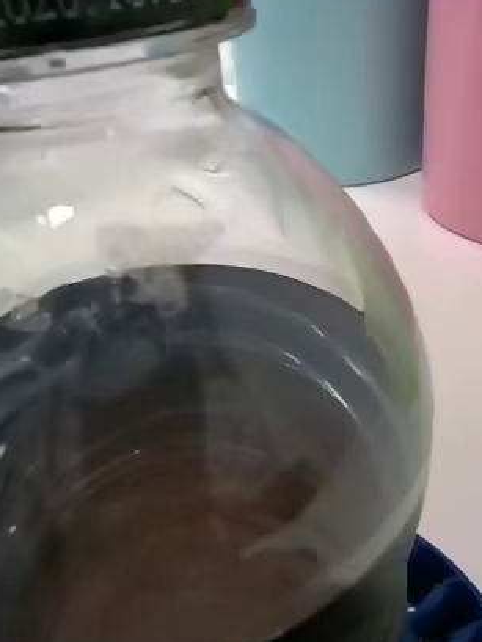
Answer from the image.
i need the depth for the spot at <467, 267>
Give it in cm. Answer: The camera is 32.5 centimeters from the spot at <467, 267>.
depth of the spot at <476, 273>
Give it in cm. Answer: Its depth is about 31.8 centimeters.
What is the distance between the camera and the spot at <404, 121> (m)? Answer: It's roughly 0.402 meters from the lens.
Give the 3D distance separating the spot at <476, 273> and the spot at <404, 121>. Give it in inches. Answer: Roughly 5.3 inches.
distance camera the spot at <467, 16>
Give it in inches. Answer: The depth is 11.5 inches.
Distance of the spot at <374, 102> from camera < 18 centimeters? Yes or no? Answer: No
